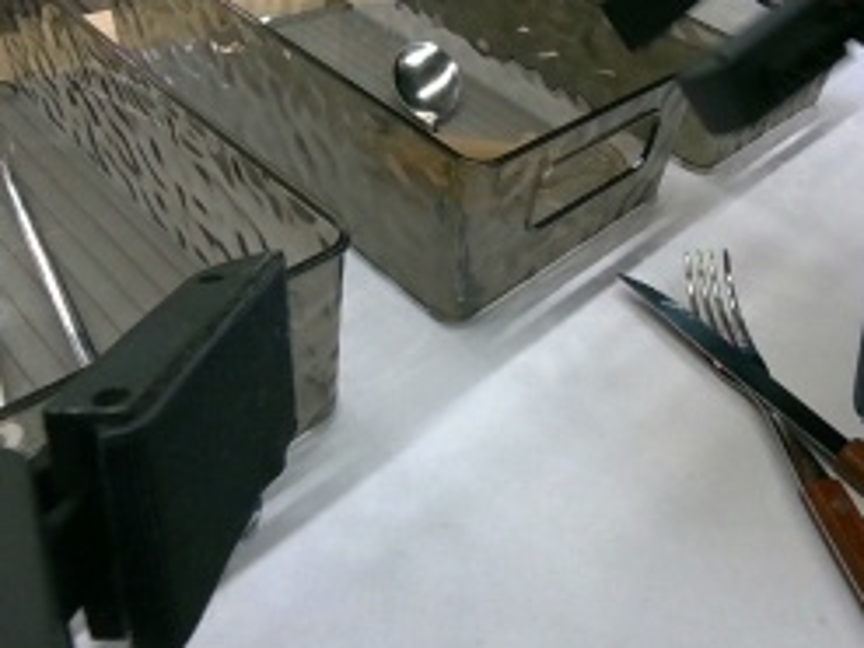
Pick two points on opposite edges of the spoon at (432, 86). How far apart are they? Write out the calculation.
Real span ≈ 3.8 cm
Edges: (400, 54), (452, 106)
Span in the image = √((452 − 400)² + (106 − 54)²) = 74 px
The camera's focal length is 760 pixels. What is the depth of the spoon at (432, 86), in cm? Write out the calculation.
Distance = focal length × real span ÷ span in the image = 760 × 3.8 ÷ 74 = 39.0 cm
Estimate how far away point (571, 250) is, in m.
0.337
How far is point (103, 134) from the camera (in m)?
0.305
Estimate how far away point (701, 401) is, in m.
0.284
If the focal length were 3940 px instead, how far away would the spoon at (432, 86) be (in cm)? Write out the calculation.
Distance = focal length × real span ÷ span in the image = 3940 × 3.8 ÷ 74 = 202.3 cm
